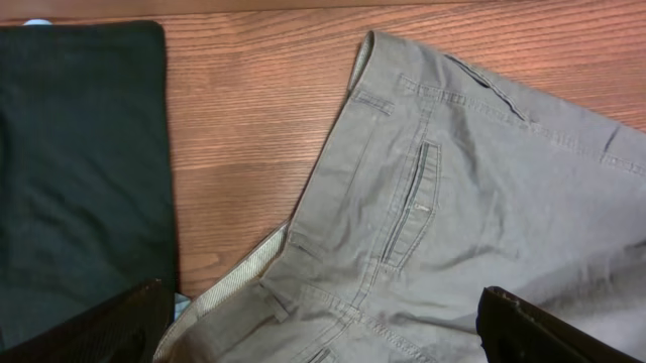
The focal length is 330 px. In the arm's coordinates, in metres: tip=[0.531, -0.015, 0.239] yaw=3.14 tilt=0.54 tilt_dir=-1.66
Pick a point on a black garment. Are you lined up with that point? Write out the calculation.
Black garment: pixel (88, 216)
Where the gripper would land: (310, 235)
Offset right in the picture ~ -0.209 m
Offset up in the picture ~ 0.018 m
Picture right, in the arm's axes = (cos(yaw), sin(yaw)) = (cos(3.14), sin(3.14)) = (-1.000, 0.002)
Picture up, in the arm's axes = (-sin(yaw), cos(yaw)) = (-0.002, -1.000)
Move = offset right * picture right + offset up * picture up = -0.209 * (-1.000, 0.002) + 0.018 * (-0.002, -1.000) = (0.209, -0.018) m
Target = tip + move = (0.531, -0.015) + (0.209, -0.018) = (0.740, -0.033) m
Length of the move = sqrt(0.209**2 + (-0.018)**2) = 0.210 m
Lined up (within 0.02 m)? 0.210 >= 0.02, so no
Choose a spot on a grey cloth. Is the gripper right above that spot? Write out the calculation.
Grey cloth: pixel (476, 188)
Where the gripper would land: (310, 235)
Offset right in the picture ~ 0.176 m
Offset up in the picture ~ 0.051 m
Picture right, in the arm's axes = (cos(yaw), sin(yaw)) = (cos(3.14), sin(3.14)) = (-1.000, 0.002)
Picture up, in the arm's axes = (-sin(yaw), cos(yaw)) = (-0.002, -1.000)
Move = offset right * picture right + offset up * picture up = 0.176 * (-1.000, 0.002) + 0.051 * (-0.002, -1.000) = (-0.176, -0.051) m
Target = tip + move = (0.531, -0.015) + (-0.176, -0.051) = (0.355, -0.066) m
Length of the move = sqrt((-0.176)**2 + (-0.051)**2) = 0.183 m
Lined up (within 0.02 m)? 0.183 >= 0.02, so no
